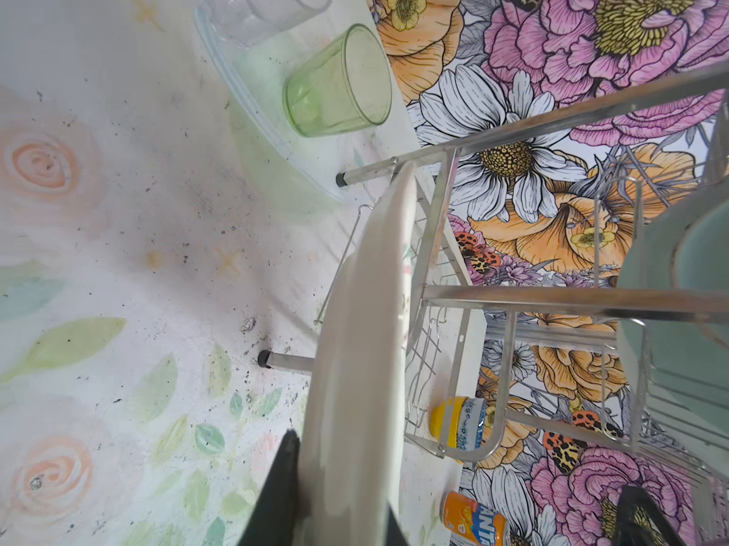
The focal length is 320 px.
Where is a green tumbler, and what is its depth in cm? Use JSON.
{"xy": [339, 89], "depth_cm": 28.6}
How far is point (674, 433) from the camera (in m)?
0.233
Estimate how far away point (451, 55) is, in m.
0.505
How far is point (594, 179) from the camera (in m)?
0.557
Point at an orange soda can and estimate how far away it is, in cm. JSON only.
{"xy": [469, 520], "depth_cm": 62.0}
